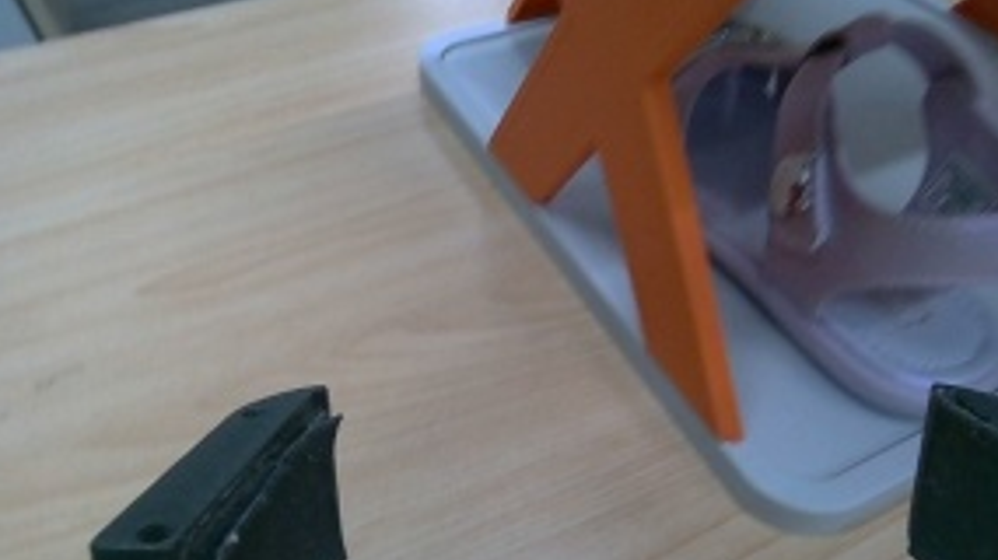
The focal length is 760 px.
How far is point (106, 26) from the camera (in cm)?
145.5
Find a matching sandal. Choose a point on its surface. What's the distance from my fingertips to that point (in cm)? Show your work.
Where the fingertips would meet: pixel (608, 435), depth ≈ 11.4 cm
Matching sandal: pixel (856, 271), depth ≈ 19.1 cm
Forward = object depth - fingertip depth = 19.1 - 11.4 = 7.7 cm
Right of the fingertips ≈ 6.9 cm
Down from the fingertips ≈ -3.6 cm
Total distance = √(forward² + right² + down²) = √(7.7² + 6.9² + (-3.6)²) = 10.9 cm
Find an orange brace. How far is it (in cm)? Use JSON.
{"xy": [639, 8], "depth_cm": 16.1}
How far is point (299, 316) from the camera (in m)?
0.242
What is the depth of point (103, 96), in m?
0.315
